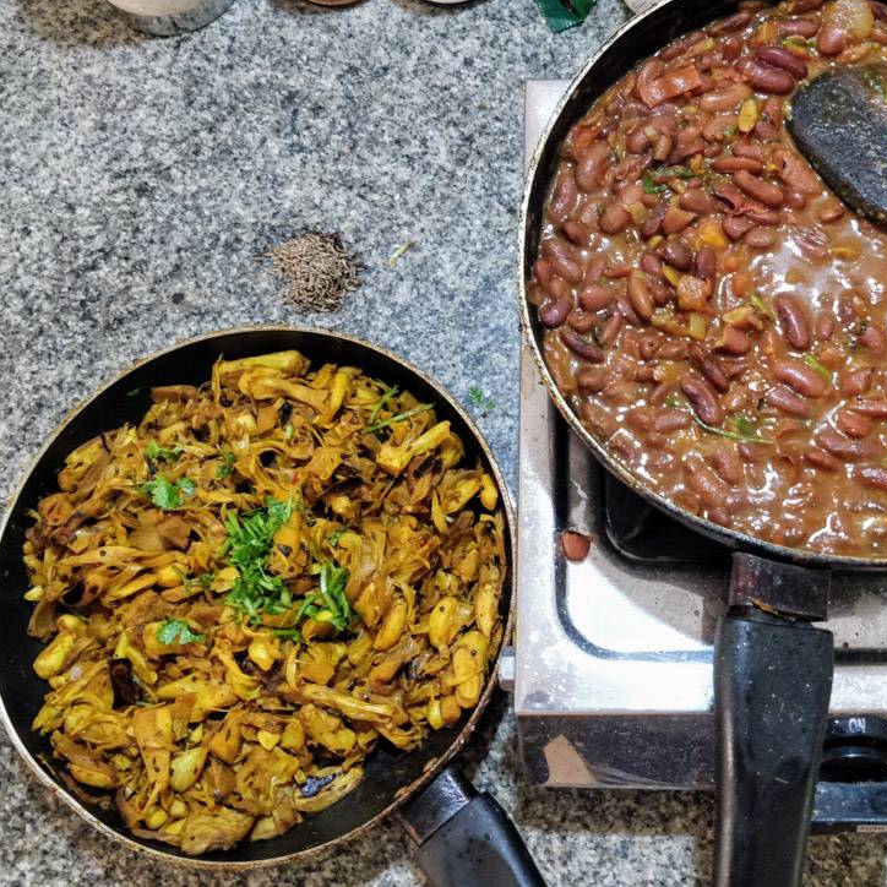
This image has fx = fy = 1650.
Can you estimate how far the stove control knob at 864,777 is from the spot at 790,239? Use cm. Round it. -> 21cm
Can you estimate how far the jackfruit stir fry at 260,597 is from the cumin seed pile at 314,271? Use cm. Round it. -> 19cm
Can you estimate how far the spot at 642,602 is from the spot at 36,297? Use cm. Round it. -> 38cm
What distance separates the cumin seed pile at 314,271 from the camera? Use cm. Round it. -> 83cm
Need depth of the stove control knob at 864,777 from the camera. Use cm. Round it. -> 65cm
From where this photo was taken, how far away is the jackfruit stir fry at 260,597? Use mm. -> 719mm
